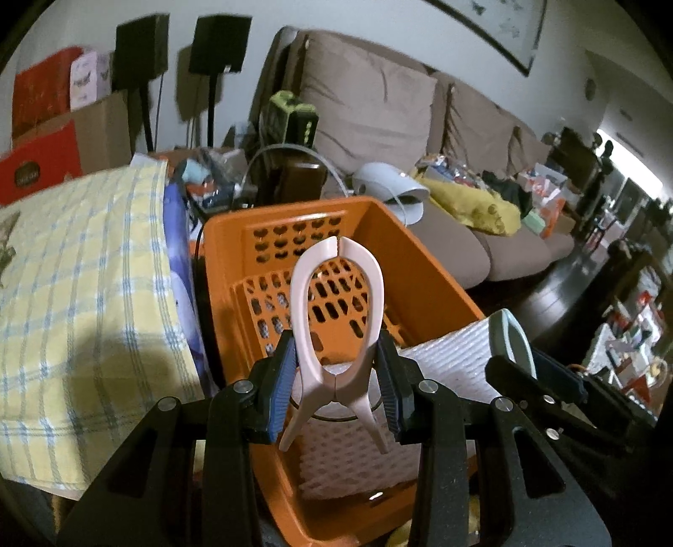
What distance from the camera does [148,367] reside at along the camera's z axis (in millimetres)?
111

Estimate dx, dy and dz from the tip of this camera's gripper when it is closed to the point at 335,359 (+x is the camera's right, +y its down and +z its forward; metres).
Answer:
(0.001, 0.057, 0.128)

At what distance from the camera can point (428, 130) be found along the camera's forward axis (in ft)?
2.843

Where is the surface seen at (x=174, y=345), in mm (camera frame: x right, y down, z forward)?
(-99, 47, 134)

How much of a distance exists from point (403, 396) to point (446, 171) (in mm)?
894

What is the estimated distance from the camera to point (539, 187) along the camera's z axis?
0.898 metres

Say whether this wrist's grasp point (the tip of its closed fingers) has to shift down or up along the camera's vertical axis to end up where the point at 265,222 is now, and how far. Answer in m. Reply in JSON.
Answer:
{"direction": "up", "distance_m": 0.093}

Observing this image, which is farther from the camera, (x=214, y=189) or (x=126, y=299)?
(x=214, y=189)

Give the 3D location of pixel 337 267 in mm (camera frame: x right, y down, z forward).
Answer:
(5, -4, 357)

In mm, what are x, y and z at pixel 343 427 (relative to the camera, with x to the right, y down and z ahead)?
(8, 123, 177)

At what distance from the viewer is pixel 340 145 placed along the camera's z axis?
709mm

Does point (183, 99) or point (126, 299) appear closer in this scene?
point (126, 299)

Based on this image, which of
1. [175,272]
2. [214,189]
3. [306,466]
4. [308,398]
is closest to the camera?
[308,398]

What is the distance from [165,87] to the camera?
64.0cm

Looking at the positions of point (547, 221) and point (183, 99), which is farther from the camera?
point (547, 221)

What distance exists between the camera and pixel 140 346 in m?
0.116

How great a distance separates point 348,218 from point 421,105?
0.788 metres

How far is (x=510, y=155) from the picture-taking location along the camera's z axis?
1115 mm

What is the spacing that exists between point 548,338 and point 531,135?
1.269 metres

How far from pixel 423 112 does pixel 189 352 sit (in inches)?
41.46

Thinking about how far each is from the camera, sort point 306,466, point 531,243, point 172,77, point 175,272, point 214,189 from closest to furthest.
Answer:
1. point 306,466
2. point 175,272
3. point 214,189
4. point 172,77
5. point 531,243

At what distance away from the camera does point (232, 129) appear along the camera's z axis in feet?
2.902

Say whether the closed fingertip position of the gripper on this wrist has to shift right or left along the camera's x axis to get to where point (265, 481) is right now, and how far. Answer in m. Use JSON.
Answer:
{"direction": "left", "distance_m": 0.040}

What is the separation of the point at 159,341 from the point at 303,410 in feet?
0.321

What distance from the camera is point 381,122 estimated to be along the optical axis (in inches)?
29.49

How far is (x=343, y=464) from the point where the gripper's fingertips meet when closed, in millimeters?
114

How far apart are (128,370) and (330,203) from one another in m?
0.291
